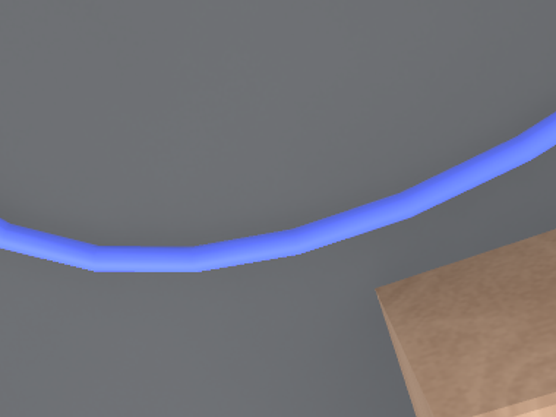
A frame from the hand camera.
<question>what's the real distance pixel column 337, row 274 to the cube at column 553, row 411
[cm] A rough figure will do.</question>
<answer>~5 cm</answer>
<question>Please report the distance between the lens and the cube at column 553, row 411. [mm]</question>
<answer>The cube at column 553, row 411 sits about 89 mm away.</answer>
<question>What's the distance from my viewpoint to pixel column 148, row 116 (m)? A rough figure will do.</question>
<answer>About 0.11 m.</answer>
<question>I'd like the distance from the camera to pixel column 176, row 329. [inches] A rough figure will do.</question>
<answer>About 5 in.</answer>
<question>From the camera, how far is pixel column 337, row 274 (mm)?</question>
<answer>I'd estimate 126 mm.</answer>
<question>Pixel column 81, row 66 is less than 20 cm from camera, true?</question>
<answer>yes</answer>
